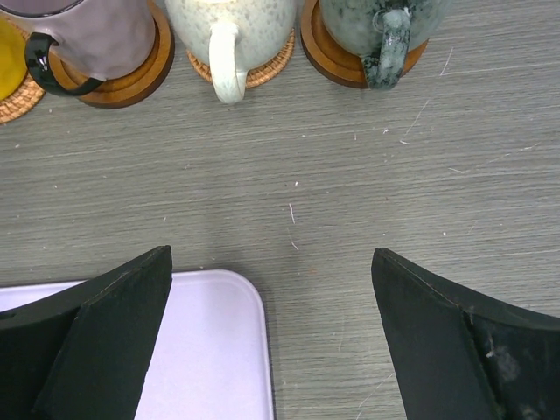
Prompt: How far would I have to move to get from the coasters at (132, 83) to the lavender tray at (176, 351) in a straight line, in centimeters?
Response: 22.5 cm.

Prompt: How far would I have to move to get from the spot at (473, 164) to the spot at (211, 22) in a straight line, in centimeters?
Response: 22.7 cm.

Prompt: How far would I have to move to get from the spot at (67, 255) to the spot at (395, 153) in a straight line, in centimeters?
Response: 28.7 cm.

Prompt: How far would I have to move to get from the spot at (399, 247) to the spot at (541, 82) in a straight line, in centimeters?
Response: 18.4 cm.

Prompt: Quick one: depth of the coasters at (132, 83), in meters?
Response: 0.292 m.

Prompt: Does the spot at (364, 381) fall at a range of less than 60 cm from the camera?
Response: Yes.

